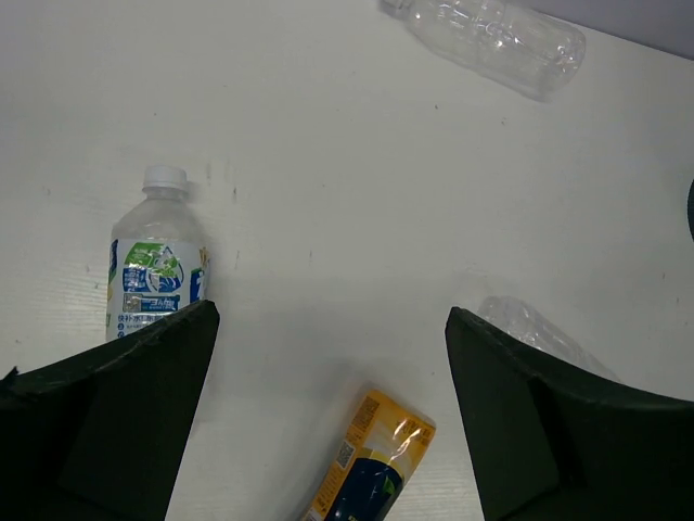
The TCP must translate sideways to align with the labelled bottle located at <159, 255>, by 12.1cm to the left.
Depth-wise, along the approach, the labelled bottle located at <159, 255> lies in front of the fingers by 10.3cm.
